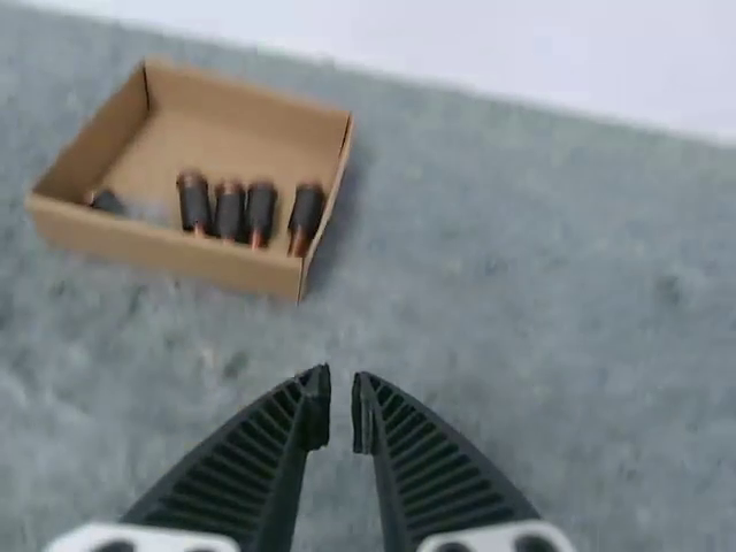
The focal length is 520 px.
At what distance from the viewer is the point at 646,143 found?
53.7cm

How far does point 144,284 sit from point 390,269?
0.15m

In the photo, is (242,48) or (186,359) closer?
(186,359)

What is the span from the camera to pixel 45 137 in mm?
362

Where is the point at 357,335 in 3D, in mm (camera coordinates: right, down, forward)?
(-13, 35, 308)

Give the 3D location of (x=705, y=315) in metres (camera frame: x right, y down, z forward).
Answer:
(0.242, 0.029, 0.385)

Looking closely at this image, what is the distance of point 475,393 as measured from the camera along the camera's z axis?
299mm

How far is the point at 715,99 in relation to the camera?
1.753 feet

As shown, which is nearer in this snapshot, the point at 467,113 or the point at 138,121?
the point at 138,121

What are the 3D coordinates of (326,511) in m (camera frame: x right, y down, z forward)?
(-0.025, 0.109, 0.243)

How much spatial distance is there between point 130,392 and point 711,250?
17.72 inches

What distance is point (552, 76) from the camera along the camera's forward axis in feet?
1.69

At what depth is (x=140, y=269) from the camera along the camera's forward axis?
1.009ft

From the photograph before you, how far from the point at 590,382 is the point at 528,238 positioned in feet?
0.41

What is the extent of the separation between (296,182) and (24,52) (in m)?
0.26

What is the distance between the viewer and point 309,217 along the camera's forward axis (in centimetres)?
34.0

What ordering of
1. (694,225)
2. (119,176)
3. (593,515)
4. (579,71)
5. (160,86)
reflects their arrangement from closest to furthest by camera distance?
1. (593,515)
2. (119,176)
3. (160,86)
4. (694,225)
5. (579,71)

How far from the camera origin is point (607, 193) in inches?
18.20

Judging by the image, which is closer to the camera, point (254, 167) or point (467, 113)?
point (254, 167)

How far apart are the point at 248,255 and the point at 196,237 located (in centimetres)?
3.1

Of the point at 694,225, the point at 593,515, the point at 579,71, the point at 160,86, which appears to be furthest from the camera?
the point at 579,71

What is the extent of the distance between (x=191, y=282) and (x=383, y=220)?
5.58 inches

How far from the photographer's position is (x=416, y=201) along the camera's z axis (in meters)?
0.40
